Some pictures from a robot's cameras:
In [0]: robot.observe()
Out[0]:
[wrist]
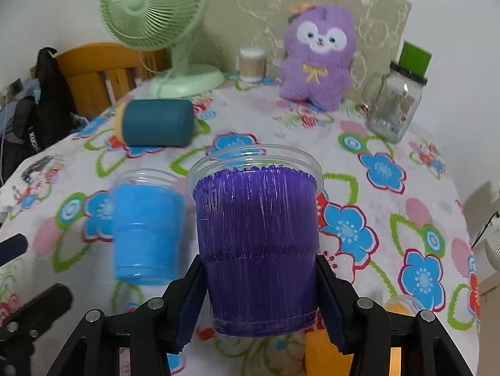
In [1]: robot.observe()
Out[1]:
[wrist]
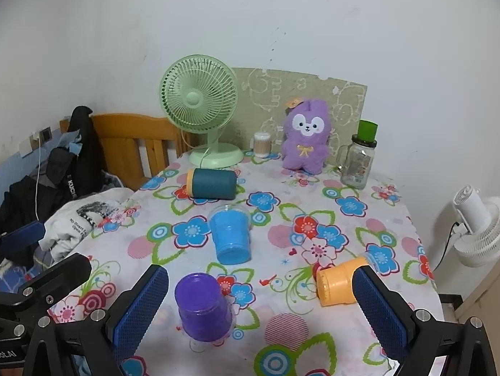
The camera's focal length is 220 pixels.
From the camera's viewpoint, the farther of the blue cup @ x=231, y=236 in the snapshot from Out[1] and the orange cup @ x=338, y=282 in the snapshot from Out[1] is the blue cup.
